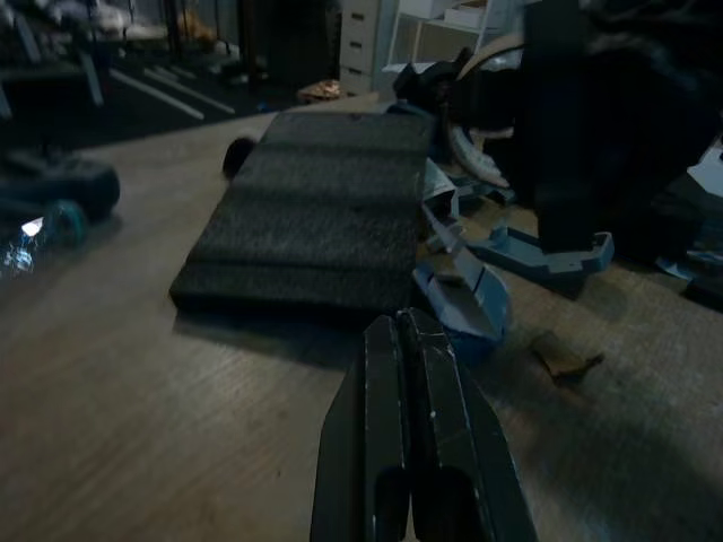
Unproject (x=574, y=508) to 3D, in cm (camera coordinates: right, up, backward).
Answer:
(8.0, -9.2, -17.8)

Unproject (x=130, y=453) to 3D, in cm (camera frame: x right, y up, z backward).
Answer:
(-9.3, -7.2, -18.0)

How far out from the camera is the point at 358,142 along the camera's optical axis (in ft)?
1.162

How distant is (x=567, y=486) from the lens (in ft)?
0.609

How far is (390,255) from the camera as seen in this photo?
9.99 inches

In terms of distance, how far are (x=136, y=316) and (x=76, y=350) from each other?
0.033 meters

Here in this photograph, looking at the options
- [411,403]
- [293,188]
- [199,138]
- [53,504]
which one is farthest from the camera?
[199,138]

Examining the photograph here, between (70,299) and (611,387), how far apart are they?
289mm

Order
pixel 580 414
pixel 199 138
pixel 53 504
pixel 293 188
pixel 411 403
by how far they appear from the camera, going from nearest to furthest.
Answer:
1. pixel 411 403
2. pixel 53 504
3. pixel 580 414
4. pixel 293 188
5. pixel 199 138

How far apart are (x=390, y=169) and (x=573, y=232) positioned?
0.156 meters

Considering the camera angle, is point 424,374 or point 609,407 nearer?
point 424,374

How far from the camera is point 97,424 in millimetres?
189

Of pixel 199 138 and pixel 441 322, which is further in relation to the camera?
pixel 199 138

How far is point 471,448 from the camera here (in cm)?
6.6

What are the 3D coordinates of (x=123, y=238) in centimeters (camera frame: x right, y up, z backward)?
(-16.1, 2.1, -30.4)

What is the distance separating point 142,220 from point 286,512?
0.240 m

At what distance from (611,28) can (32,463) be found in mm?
275

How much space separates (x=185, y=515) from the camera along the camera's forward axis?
0.163m

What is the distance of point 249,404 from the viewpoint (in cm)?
20.5

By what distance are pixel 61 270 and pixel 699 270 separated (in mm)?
425

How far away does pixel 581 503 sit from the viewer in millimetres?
180

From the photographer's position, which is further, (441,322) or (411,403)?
(441,322)

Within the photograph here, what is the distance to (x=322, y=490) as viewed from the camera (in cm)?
6.6
